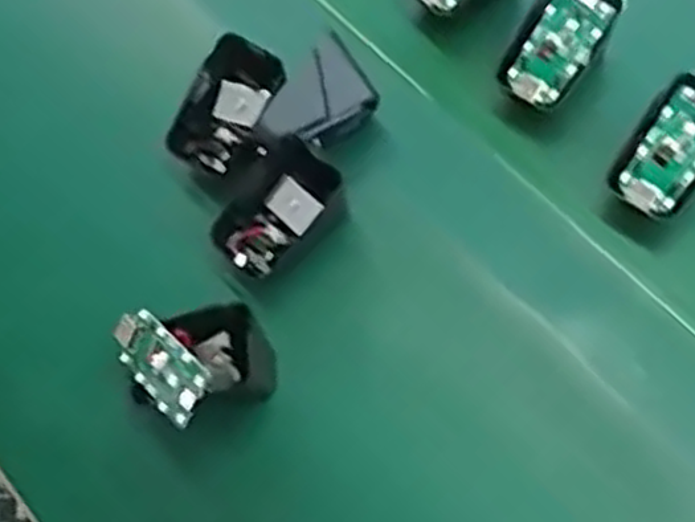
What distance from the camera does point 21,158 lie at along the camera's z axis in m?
0.800

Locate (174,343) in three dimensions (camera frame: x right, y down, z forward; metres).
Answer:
(-0.079, 0.040, 0.407)

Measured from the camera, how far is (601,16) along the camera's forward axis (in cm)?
47.2

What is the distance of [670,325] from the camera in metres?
0.404

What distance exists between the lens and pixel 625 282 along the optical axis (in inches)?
16.32

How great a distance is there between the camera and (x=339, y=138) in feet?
1.599

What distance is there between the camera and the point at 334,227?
1.503 ft

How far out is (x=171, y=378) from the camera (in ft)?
1.332

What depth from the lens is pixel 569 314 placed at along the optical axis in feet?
1.421

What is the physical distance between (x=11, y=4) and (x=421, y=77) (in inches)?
15.88

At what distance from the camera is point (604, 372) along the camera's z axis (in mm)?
415

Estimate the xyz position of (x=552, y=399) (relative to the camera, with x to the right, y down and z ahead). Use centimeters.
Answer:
(10.4, 7.0, 43.0)

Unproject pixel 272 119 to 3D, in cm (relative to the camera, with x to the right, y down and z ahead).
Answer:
(-3.7, -6.8, 45.6)
